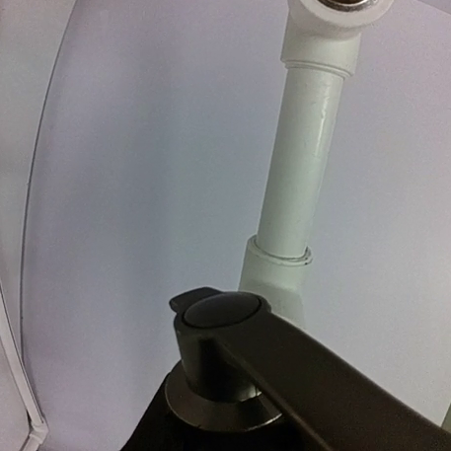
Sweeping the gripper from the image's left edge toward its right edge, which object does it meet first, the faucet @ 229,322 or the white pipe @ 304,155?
the faucet
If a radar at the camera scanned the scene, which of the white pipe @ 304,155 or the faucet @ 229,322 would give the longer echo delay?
the white pipe
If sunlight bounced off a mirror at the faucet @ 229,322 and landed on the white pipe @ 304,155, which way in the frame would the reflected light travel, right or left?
right
